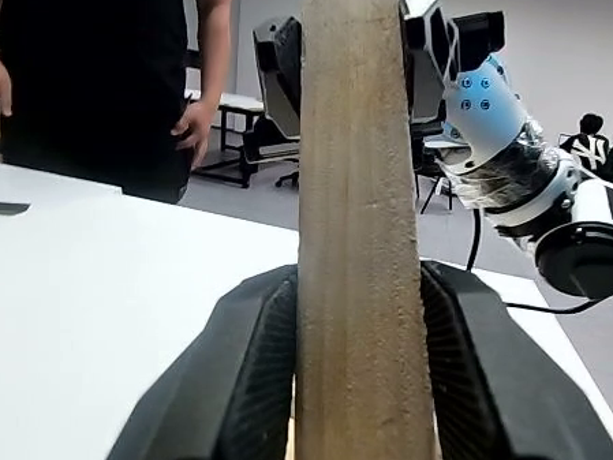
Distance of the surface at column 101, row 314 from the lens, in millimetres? 427 millimetres.
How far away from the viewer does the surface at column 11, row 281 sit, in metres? 0.468 metres.
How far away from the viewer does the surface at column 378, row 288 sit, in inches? 3.3 inches.
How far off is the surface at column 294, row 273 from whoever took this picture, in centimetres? 9.1 centimetres.
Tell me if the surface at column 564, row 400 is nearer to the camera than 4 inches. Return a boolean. True
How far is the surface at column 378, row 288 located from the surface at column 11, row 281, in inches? 19.8 inches.
